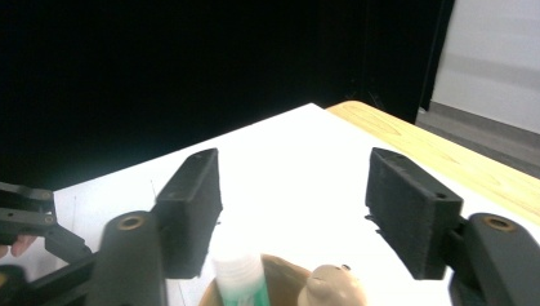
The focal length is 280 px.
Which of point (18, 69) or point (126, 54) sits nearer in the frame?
point (18, 69)

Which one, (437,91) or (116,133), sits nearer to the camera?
(116,133)

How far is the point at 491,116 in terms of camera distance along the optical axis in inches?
54.55

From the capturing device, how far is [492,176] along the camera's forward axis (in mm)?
333

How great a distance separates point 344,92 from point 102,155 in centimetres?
87.7

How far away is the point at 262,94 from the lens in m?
0.868

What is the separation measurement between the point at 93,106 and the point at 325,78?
74.0cm

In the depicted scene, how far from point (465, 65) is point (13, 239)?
1734mm

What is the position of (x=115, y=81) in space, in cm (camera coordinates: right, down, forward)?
(-34.3, -15.7, 61.7)

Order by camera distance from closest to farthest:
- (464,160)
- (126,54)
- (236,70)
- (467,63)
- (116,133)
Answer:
(464,160) → (126,54) → (116,133) → (236,70) → (467,63)

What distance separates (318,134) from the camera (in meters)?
0.418

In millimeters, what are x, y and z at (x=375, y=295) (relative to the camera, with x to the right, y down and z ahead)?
(82, 110, 217)

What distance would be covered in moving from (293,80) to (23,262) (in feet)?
2.635

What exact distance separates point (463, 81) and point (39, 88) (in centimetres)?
171.0

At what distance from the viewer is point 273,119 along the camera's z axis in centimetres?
47.4

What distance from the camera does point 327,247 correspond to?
0.258 meters

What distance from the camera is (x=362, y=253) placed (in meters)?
0.248

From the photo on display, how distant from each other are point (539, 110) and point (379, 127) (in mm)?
1278

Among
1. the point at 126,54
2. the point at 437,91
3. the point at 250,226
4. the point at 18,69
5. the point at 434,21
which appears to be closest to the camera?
the point at 250,226

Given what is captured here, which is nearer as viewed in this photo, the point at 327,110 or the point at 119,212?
the point at 119,212

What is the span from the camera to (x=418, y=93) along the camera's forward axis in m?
1.097

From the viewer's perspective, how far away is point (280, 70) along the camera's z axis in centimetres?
87.7

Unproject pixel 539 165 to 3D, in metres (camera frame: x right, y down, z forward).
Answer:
(1.165, 0.056, 1.210)
